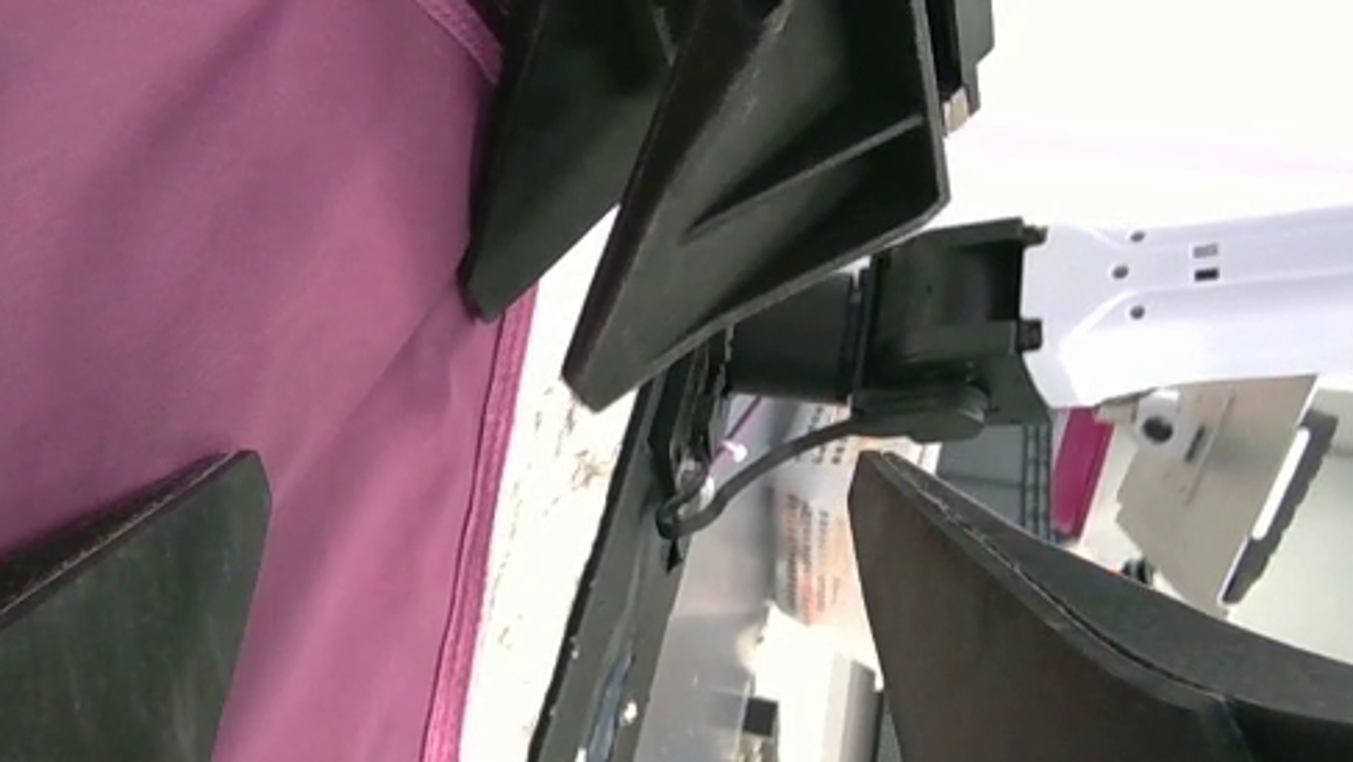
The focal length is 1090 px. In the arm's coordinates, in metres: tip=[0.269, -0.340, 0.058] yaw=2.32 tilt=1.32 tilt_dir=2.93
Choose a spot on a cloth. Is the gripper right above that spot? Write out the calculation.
Cloth: at (98, 40)
Where the gripper would land: (257, 439)
Offset right in the image ≈ -0.025 m
Offset up in the image ≈ 0.059 m
Image right, in the arm's axes = (cos(yaw), sin(yaw)) = (cos(2.32), sin(2.32)) = (-0.681, 0.732)
Image up, in the arm's axes = (-sin(yaw), cos(yaw)) = (-0.732, -0.681)
Move = offset right × image right + offset up × image up = -0.025 × (-0.681, 0.732) + 0.059 × (-0.732, -0.681) = (-0.026, -0.058) m
Goal = tip + move = (0.269, -0.340) + (-0.026, -0.058) = (0.243, -0.398) m
Length of the move = √((-0.026)² + (-0.058)²) = 0.064 m
Lined up (within 0.02 m)? 0.064 ≥ 0.02, so no
